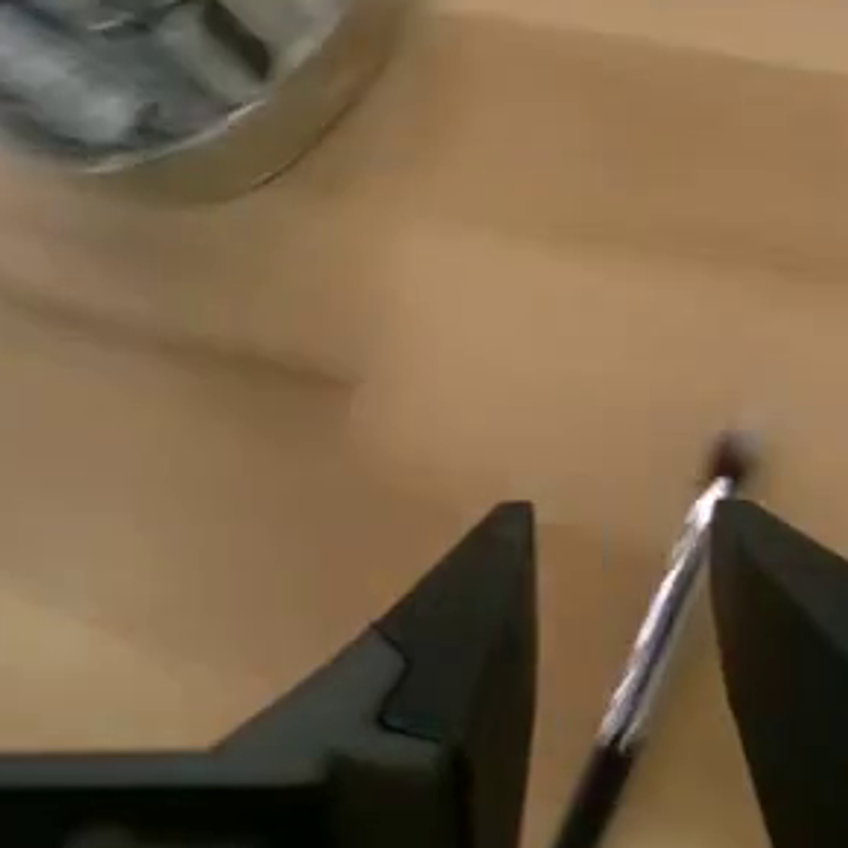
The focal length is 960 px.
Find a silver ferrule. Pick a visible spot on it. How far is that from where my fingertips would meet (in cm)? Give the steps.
Where the fingertips would meet: pixel (641, 550), depth ≈ 10.9 cm
Silver ferrule: pixel (644, 676), depth ≈ 15.1 cm
Forward = object depth - fingertip depth = 15.1 - 10.9 = 4.2 cm
Right of the fingertips ≈ 0.5 cm
Down from the fingertips ≈ 2.7 cm
Total distance = sqrt(forward^2 + right^2 + down^2) = sqrt(4.2^2 + 0.5^2 + 2.7^2) = 5.0 cm
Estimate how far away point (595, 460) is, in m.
0.16
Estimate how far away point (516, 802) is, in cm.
8.7
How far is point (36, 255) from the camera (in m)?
0.20
